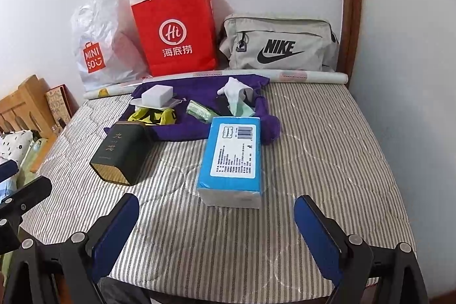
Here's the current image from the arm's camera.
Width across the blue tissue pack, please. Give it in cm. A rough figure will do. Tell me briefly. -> Maybe 9 cm.
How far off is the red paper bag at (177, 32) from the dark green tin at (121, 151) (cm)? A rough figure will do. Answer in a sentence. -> It's about 40 cm.
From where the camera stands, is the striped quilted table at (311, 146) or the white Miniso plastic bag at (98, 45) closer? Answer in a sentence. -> The closer one is the striped quilted table.
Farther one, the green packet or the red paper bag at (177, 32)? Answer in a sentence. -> The red paper bag is more distant.
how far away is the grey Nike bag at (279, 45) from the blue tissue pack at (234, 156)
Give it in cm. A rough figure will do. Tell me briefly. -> 39 cm or so.
